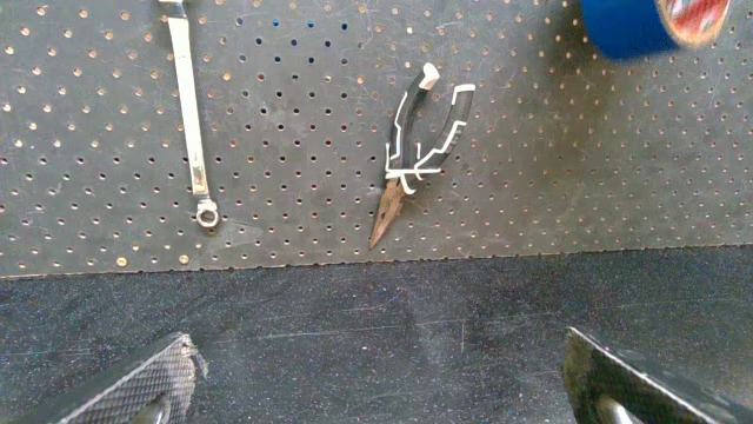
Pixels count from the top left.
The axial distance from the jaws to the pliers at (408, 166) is 249mm.
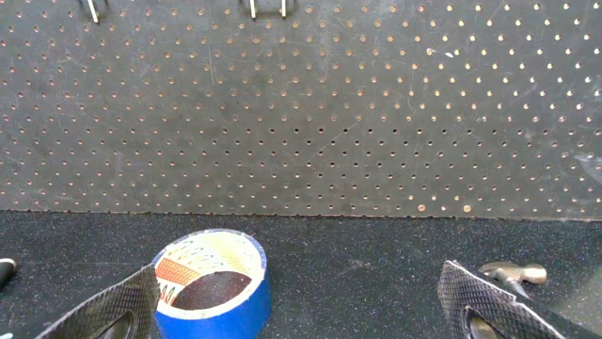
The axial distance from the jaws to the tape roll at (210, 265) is 137mm.
